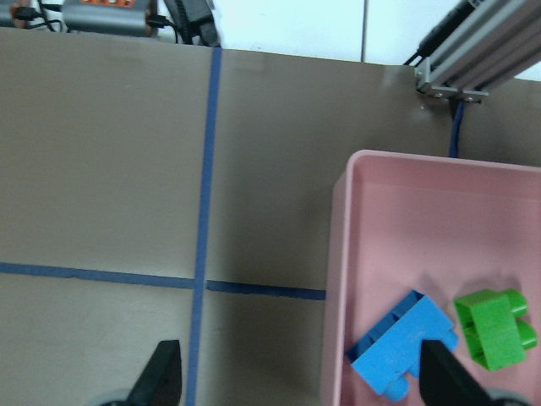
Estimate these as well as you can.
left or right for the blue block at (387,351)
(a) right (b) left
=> a
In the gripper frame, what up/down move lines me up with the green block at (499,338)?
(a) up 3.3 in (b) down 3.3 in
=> b
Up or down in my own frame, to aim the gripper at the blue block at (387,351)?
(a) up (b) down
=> b
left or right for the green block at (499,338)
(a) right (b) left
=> a
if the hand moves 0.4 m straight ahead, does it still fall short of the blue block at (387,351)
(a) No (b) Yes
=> a
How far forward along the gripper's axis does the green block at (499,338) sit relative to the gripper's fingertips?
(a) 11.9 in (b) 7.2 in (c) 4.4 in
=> b
